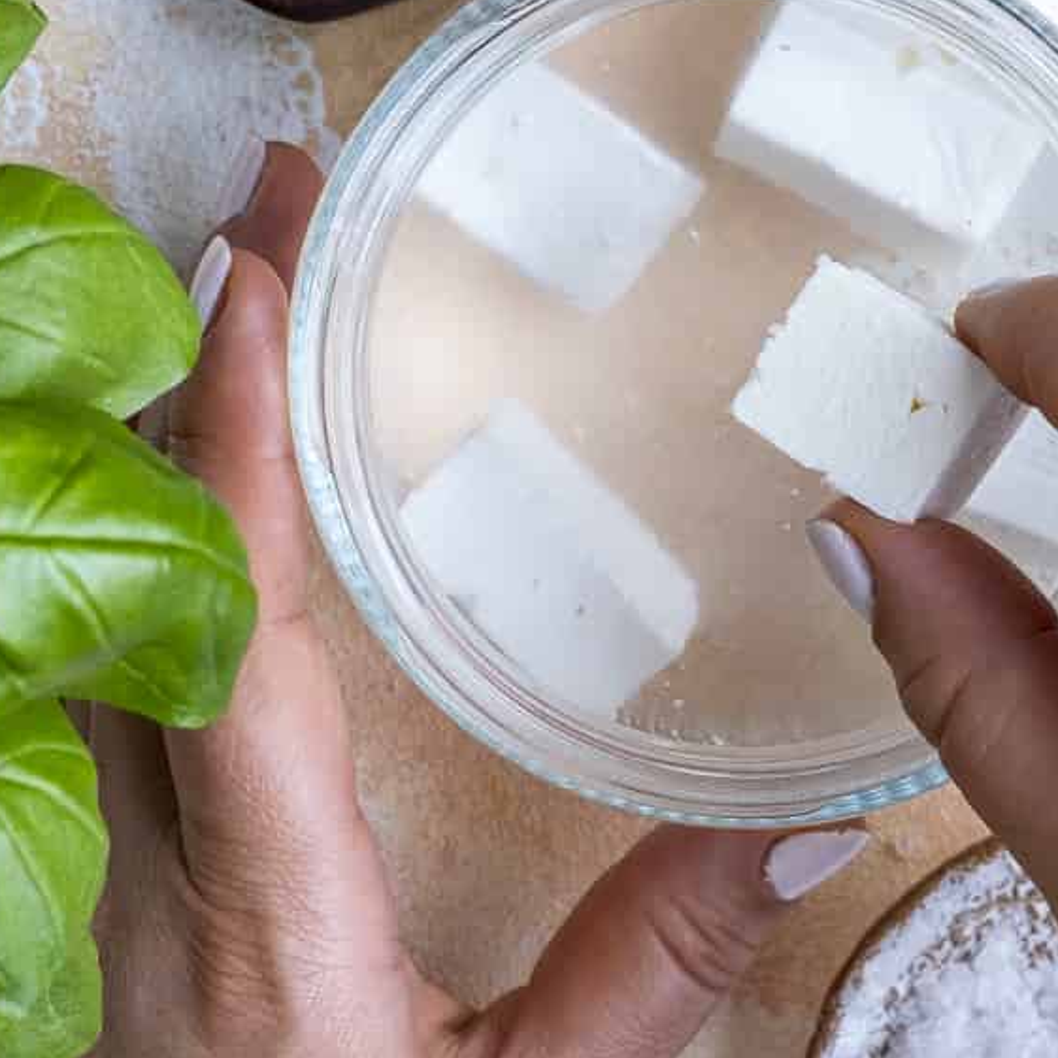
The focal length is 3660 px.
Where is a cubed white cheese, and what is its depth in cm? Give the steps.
Pixel: (874, 131)
Edges: (745, 68), (1013, 195)
Size in pixels = √((1013 − 745)² + (195 − 68)²) = 297 px
Actual size ≈ 3.8 cm
Distance from the camera = focal length × actual size ÷ size in pixels = 3660 × 3.8 ÷ 297 = 46.8 cm
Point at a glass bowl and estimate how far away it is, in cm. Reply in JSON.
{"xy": [610, 374], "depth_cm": 47.8}
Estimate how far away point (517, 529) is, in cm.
47.1
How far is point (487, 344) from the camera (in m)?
0.48
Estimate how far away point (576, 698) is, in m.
0.48
